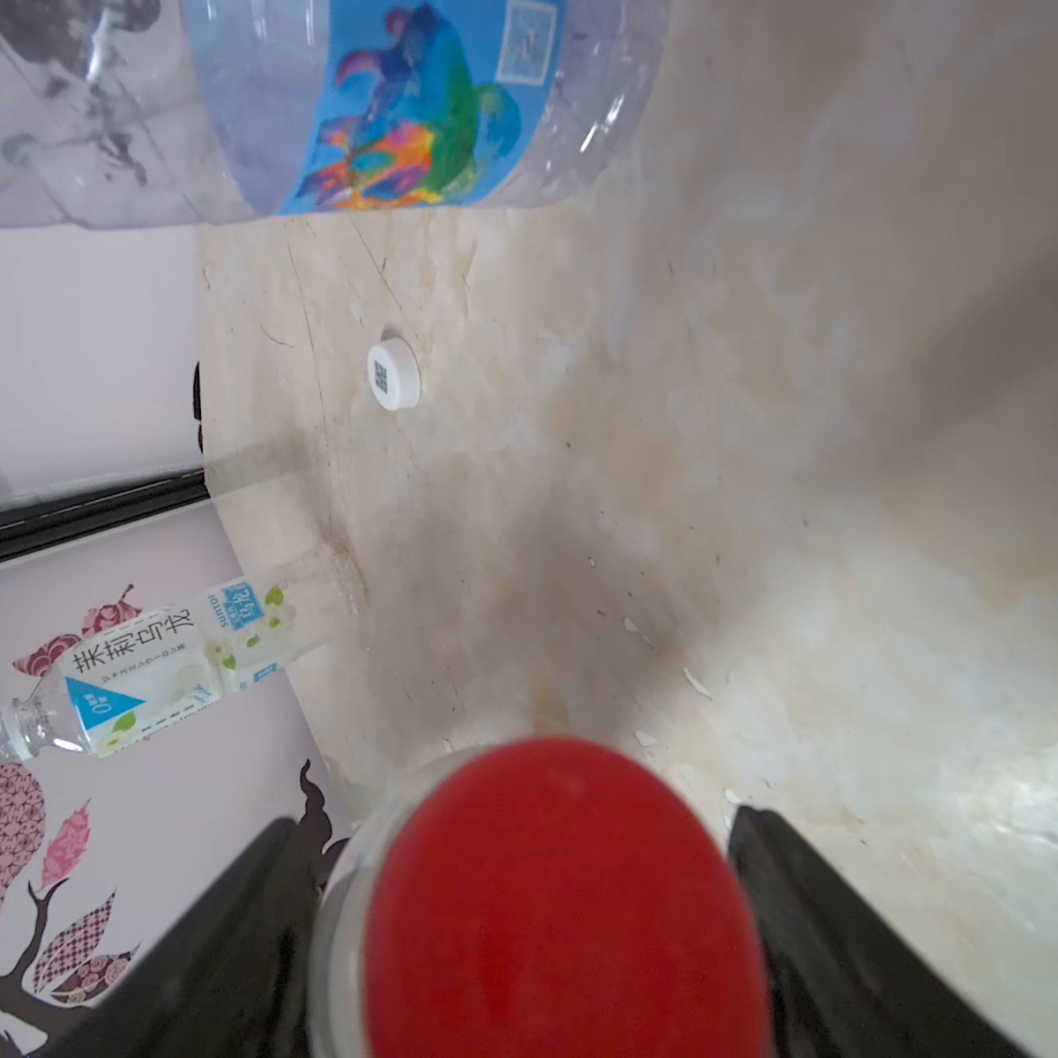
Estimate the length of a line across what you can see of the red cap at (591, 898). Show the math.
True size ≈ 3.8 cm
Edges: (373, 898), (743, 898)
Apparent size = 743 - 373 = 370 px
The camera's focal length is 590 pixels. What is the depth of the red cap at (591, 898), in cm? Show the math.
Depth = focal length · true size / apparent size = 590 · 3.8 / 370 = 6.1 cm
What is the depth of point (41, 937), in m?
0.628
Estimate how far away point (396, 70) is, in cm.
10.0
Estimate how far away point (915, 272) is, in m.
0.110
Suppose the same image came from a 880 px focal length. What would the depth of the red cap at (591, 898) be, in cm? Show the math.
Depth = focal length · true size / apparent size = 880 · 3.8 / 370 = 9.0 cm
